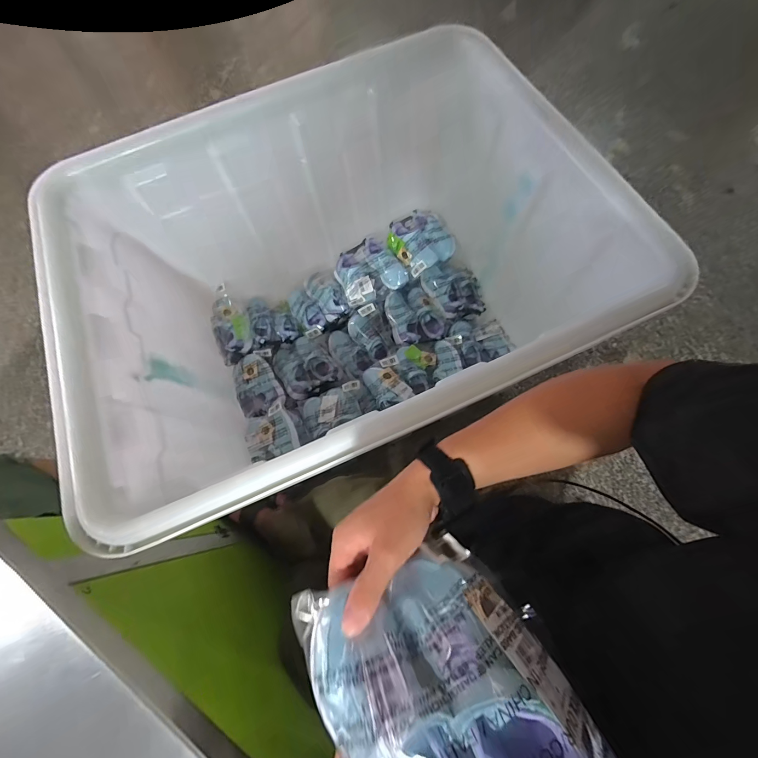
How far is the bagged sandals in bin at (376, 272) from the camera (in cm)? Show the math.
Endpoints: (347, 300), (406, 269)
Physical size ≈ 20.3 cm
Size in pixels = √((406 − 347)² + (300 − 269)²) = 67 px
Focal length ≈ 350 px
Depth = focal length × physical size / size in pixels = 350 × 20.3 / 67 = 106.0 cm
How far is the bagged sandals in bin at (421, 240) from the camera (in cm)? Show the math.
Endpoints: (412, 212), (446, 262)
Physical size ≈ 18.1 cm
Size in pixels = √((446 − 412)² + (262 − 212)²) = 60 px
Depth = focal length × physical size / size in pixels = 350 × 18.1 / 60 = 105.6 cm
